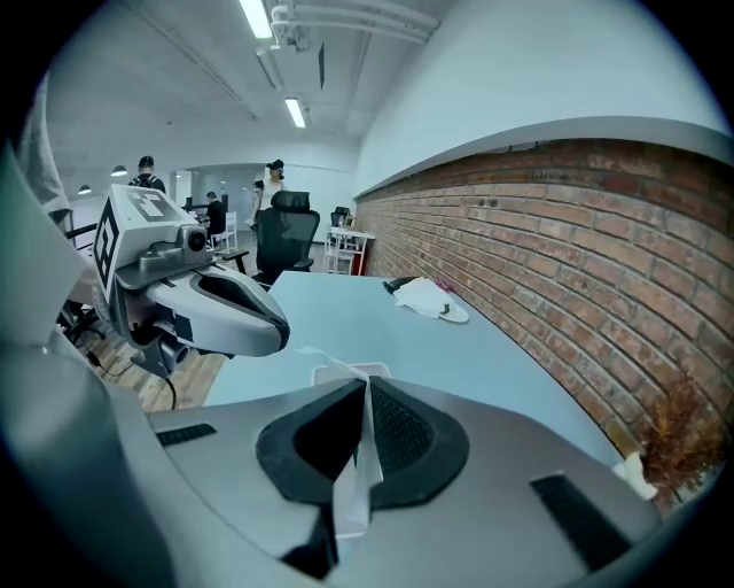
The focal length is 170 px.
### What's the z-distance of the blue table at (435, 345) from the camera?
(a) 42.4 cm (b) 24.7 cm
(a)

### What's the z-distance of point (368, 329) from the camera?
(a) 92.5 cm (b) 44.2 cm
(b)

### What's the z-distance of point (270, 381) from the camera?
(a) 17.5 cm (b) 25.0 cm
(b)

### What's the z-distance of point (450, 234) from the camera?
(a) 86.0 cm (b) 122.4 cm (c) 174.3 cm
(a)

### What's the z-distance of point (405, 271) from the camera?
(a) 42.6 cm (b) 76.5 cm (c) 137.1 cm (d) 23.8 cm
(c)

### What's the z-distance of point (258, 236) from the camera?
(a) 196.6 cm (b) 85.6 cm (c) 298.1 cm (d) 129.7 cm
(d)

